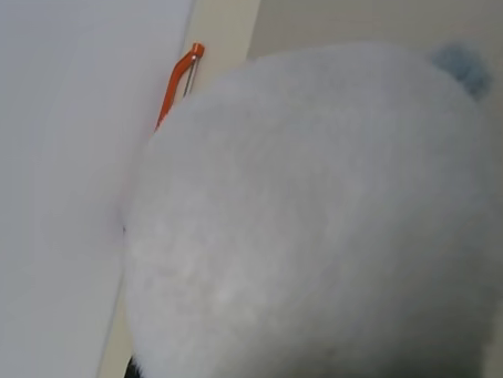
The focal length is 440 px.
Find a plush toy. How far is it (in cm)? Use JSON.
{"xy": [309, 255], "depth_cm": 8.7}
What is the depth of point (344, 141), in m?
0.095
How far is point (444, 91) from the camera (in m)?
0.110
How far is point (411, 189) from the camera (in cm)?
9.2
